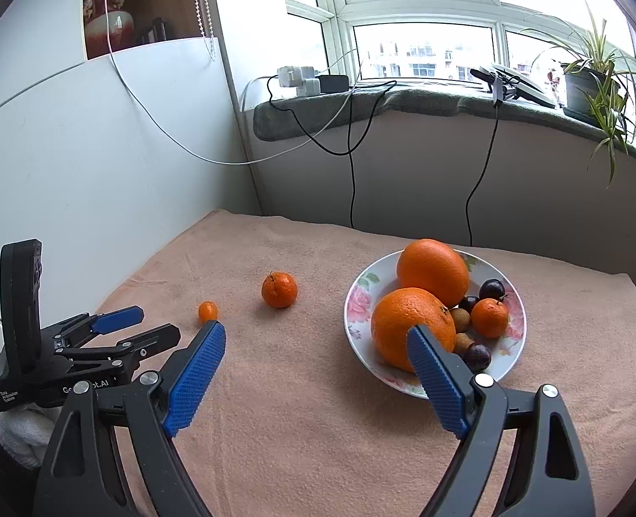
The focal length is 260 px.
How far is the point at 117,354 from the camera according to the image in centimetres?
12.5

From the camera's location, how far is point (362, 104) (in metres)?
0.394

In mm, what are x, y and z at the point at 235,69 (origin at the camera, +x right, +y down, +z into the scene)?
(-186, -430, 461)

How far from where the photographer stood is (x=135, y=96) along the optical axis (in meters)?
0.296

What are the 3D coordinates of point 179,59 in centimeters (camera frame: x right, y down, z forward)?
(-26.5, -38.1, 34.2)

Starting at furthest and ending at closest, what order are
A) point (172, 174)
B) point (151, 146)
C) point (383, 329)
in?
point (172, 174)
point (151, 146)
point (383, 329)

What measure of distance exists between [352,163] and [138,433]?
0.490m

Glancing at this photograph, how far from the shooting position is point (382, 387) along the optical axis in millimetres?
198

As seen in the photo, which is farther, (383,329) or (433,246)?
(433,246)

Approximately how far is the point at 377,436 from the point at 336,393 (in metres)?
0.053

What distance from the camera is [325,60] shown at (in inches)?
35.92

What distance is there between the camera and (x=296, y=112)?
457mm

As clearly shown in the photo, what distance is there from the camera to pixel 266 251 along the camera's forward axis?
380mm

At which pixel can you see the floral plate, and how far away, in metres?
(357,310), 0.242 metres

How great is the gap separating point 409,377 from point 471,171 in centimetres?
36.1

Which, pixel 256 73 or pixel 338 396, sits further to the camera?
pixel 256 73

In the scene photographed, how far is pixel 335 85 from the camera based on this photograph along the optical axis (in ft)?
1.484

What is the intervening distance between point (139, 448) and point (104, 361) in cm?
11.7
